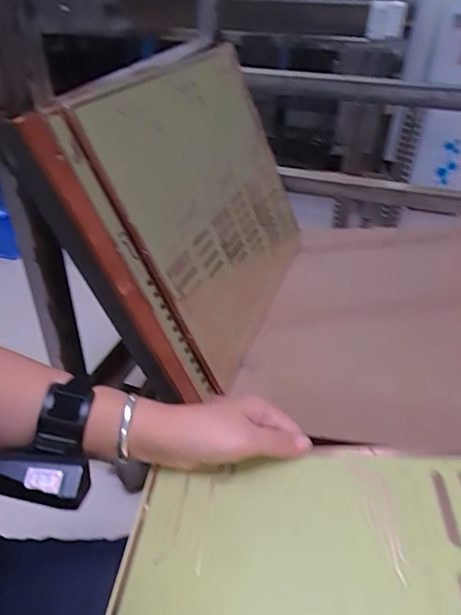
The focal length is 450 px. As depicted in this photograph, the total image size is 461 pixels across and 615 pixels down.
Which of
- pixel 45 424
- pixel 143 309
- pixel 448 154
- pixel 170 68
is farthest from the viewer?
pixel 448 154

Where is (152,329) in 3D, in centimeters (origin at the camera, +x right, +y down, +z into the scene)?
(-10.0, 2.8, 58.0)

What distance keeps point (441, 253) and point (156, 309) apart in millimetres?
634

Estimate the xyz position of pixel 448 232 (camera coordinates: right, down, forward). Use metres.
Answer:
(0.466, -0.161, 0.960)

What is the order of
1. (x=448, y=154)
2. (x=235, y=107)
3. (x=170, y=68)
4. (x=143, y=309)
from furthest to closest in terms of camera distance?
1. (x=448, y=154)
2. (x=235, y=107)
3. (x=170, y=68)
4. (x=143, y=309)

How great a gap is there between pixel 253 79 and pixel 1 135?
25.02 inches

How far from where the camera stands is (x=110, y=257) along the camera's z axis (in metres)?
0.534

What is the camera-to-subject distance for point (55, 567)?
0.374 m

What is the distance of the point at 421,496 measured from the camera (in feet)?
1.064

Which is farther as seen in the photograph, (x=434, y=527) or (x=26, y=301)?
(x=26, y=301)

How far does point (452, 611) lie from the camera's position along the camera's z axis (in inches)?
10.55

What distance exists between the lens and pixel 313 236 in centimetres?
106.8

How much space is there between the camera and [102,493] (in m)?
0.856

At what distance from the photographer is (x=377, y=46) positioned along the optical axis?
4.227 feet

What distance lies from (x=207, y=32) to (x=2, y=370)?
2.556ft

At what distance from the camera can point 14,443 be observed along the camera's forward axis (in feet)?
1.129

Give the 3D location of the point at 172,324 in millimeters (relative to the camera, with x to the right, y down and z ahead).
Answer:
(-79, 23, 617)

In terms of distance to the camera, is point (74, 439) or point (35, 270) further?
point (35, 270)

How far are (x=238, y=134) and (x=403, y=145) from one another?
1118mm

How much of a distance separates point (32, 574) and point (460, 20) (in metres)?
1.730

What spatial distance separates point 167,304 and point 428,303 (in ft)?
1.684

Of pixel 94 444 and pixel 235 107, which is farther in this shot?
pixel 235 107

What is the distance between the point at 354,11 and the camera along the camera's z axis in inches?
44.88
